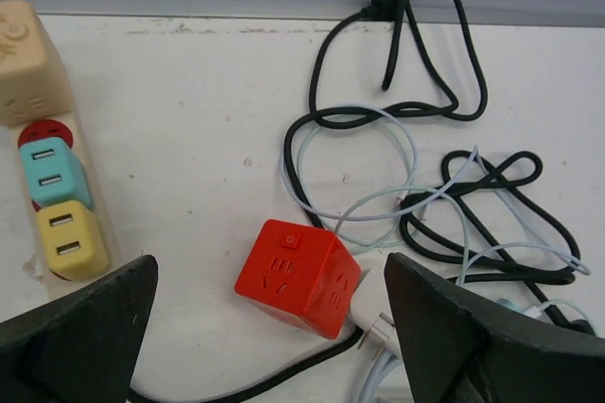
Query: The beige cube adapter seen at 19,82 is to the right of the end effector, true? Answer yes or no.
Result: no
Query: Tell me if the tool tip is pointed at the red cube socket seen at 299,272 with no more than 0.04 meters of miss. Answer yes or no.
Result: no
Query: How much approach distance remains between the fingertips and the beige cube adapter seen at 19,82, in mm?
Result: 136
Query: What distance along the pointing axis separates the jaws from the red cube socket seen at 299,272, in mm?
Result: 47
